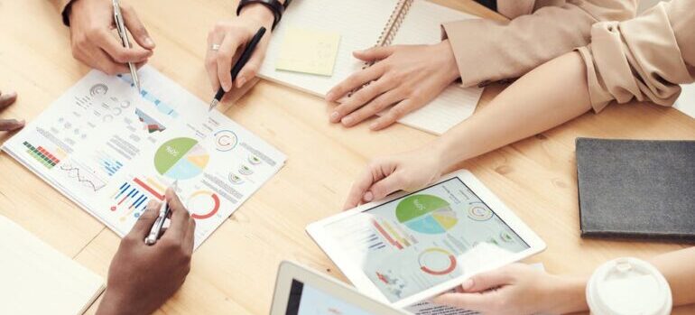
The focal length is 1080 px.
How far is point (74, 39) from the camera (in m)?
1.455
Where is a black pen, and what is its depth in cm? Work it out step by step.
Position in the image: (239, 64)
Endpoints: (208, 110), (264, 27)
Apparent size = sqrt((264 - 208)^2 + (110 - 27)^2) = 100 px
Actual size: about 13.3 cm
Distance = focal length * actual size / apparent size = 1080 * 13.3 / 100 = 143.6 cm
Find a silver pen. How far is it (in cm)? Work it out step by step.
Position in the image: (159, 221)
Endpoints: (149, 244), (177, 180)
Apparent size = sqrt((177 - 149)^2 + (244 - 180)^2) = 70 px
Actual size: about 8.3 cm
Distance = focal length * actual size / apparent size = 1080 * 8.3 / 70 = 128.1 cm
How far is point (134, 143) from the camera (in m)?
1.374
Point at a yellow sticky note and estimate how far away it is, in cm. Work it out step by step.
Position in the image: (308, 51)
Endpoints: (279, 54), (337, 50)
Apparent size = sqrt((337 - 279)^2 + (54 - 50)^2) = 58 px
Actual size: about 7.9 cm
Distance = focal length * actual size / apparent size = 1080 * 7.9 / 58 = 147.1 cm
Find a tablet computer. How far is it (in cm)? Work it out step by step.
Position in the image: (424, 240)
Endpoints: (327, 253), (532, 231)
Apparent size = sqrt((532 - 327)^2 + (253 - 231)^2) = 206 px
Actual size: about 24.6 cm
Distance = focal length * actual size / apparent size = 1080 * 24.6 / 206 = 129.0 cm
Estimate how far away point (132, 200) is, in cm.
132.9
